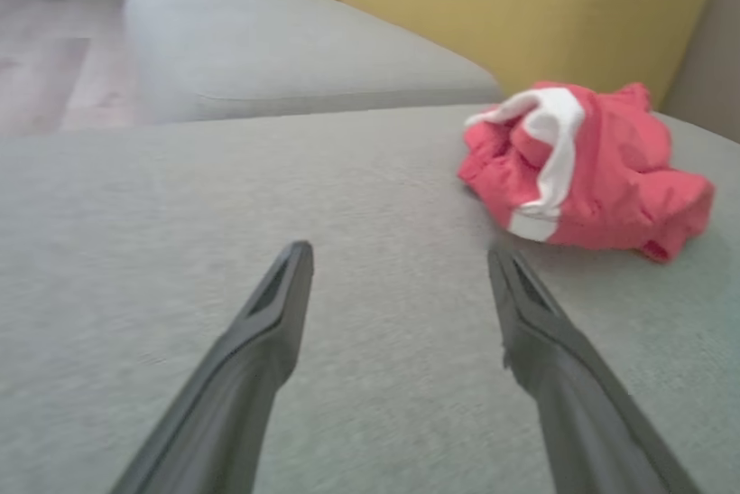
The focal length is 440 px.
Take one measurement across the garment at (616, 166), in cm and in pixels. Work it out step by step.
True span ≈ 14.7 cm
Endpoints: (466, 141), (711, 183)
Span in pixels = sqrt((711 - 466)^2 + (183 - 141)^2) = 249 px
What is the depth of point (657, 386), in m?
0.195
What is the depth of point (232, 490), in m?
0.061
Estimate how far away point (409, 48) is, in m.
0.798
